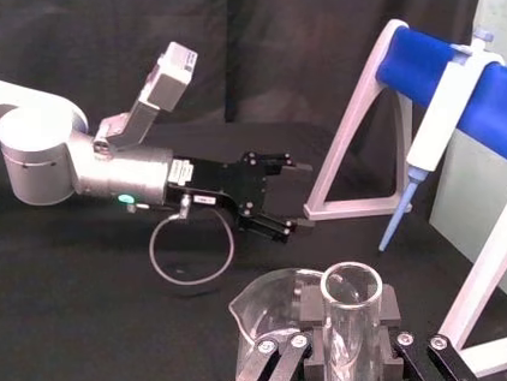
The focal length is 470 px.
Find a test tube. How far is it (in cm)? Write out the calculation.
Pixel: (349, 358)
Edge pixels: (323, 329), (379, 329)
Apparent span = 379 - 323 = 56 px
Actual span ≈ 1.6 cm
Distance from the camera = focal length × actual span / apparent span = 470 × 1.6 / 56 = 13.4 cm
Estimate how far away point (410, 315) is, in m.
0.52
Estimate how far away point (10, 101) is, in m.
0.45
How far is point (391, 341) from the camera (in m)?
0.14
